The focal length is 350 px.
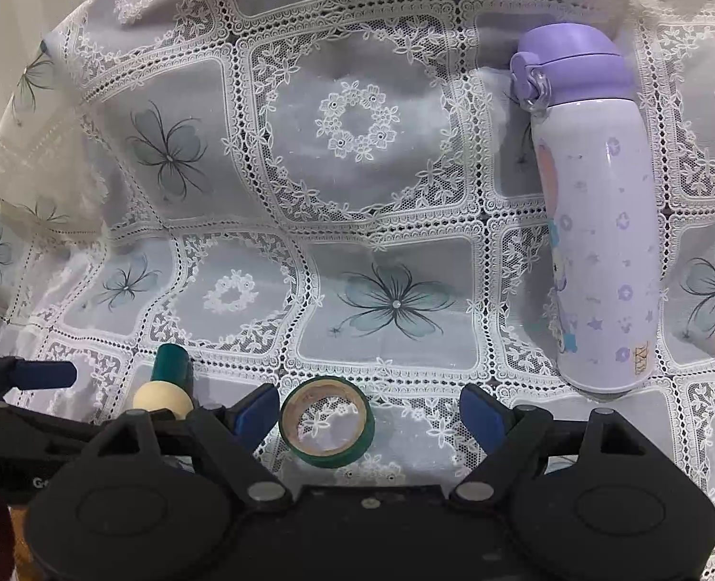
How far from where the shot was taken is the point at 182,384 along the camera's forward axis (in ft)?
0.629

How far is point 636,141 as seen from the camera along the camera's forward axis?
0.377 ft

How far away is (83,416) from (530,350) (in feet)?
1.025

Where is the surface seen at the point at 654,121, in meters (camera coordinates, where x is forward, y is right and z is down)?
(0.125, 0.157, -0.093)

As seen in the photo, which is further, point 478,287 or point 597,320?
point 478,287

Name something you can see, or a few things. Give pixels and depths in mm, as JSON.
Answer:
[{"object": "green tape roll", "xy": [327, 427], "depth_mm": 183}, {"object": "purple bottle", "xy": [598, 217], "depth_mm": 132}]

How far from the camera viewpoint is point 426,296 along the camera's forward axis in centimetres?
23.0

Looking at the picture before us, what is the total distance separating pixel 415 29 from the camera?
0.144 metres

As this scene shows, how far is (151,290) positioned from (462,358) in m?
0.250

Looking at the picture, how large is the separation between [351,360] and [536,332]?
0.381ft

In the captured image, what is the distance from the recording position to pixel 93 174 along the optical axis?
9.11 inches

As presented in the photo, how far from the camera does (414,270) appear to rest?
218 mm

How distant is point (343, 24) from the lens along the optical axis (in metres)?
0.145

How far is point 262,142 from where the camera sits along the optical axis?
7.04 inches

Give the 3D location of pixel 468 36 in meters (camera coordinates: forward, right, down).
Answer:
(0.141, 0.055, -0.129)

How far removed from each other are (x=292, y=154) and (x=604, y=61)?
0.546ft

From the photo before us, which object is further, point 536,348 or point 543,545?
point 536,348

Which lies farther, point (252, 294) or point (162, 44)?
point (252, 294)
